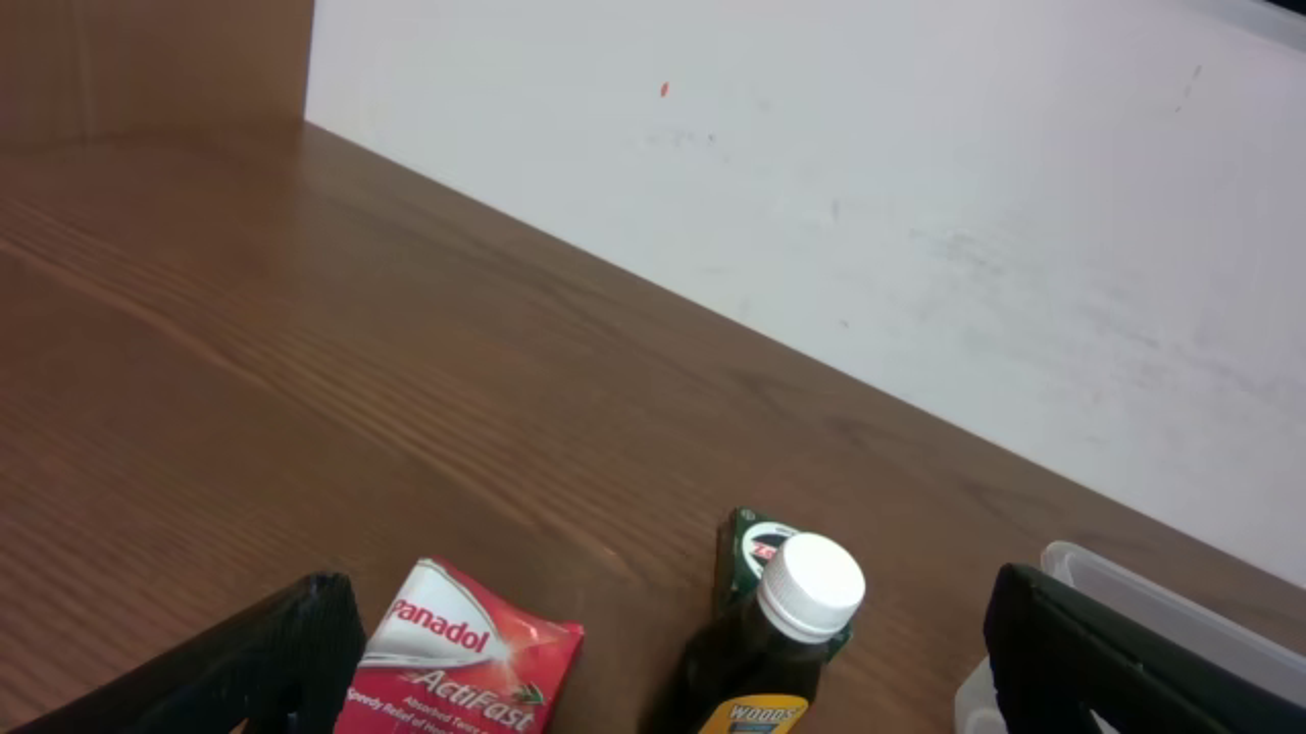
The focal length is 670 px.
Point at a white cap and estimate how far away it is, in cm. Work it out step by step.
Location: (813, 584)
Opposite edges: (779, 630), (842, 547)
Size in pixels = √((842 − 779)² + (630 − 547)²) = 104 px
Actual size ≈ 3.4 cm
Depth = focal length × actual size / size in pixels = 670 × 3.4 / 104 = 21.9 cm
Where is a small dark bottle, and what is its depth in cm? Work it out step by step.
Location: (741, 686)
Opposite edges: (712, 622), (817, 685)
Size in pixels = √((817 − 712)² + (685 − 622)²) = 122 px
Actual size ≈ 4.0 cm
Depth = focal length × actual size / size in pixels = 670 × 4.0 / 122 = 22.0 cm
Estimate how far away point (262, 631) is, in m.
0.074
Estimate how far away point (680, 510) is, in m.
0.381
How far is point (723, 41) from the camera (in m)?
0.531
